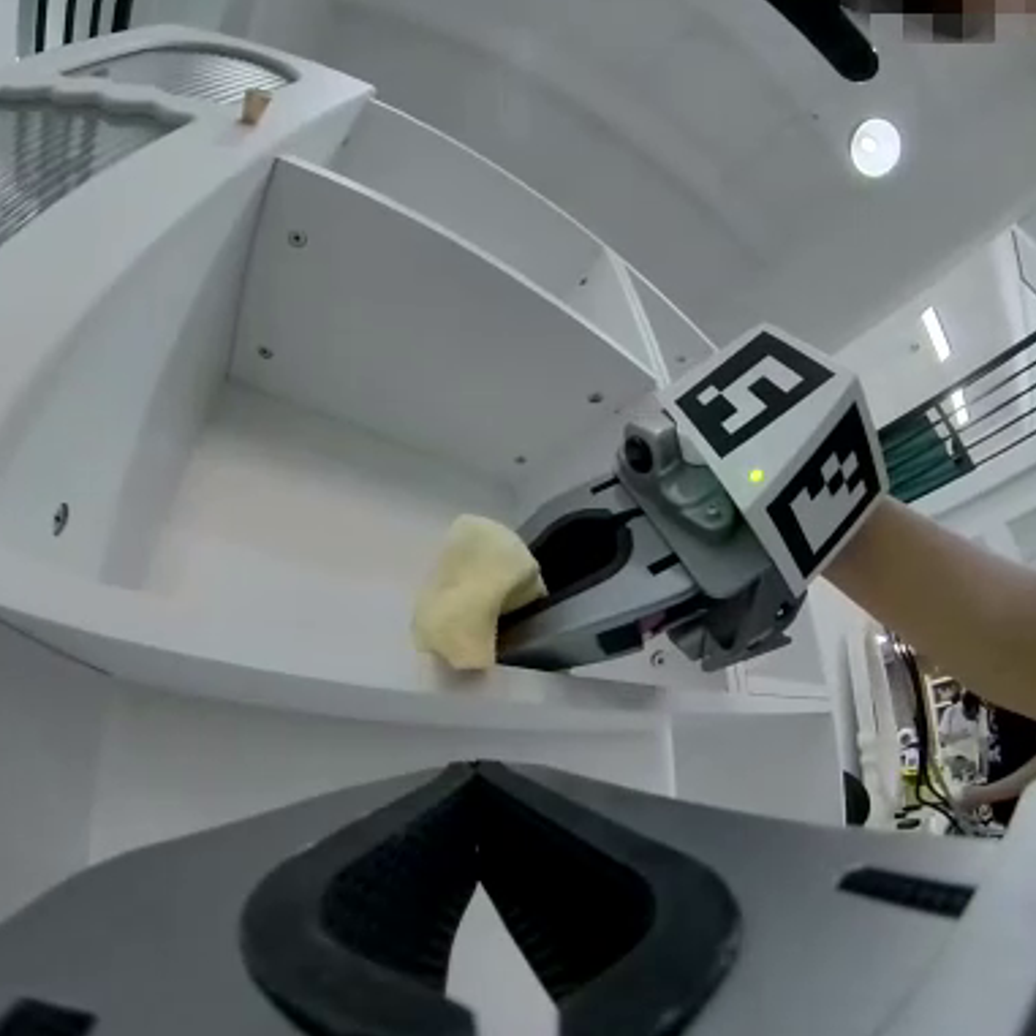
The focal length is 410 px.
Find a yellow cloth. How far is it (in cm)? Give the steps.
Pixel: (488, 572)
Opposite edges: (446, 663), (512, 531)
Size in the image = sqrt((512 - 446)^2 + (663 - 531)^2) = 148 px
Physical size ≈ 5.9 cm
Depth = focal length * physical size / size in the image = 410 * 5.9 / 148 = 16.3 cm
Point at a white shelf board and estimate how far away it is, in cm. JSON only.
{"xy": [390, 327], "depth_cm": 33.6}
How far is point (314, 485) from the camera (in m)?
0.404
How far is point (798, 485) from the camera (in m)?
0.112
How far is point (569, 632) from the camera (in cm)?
16.3
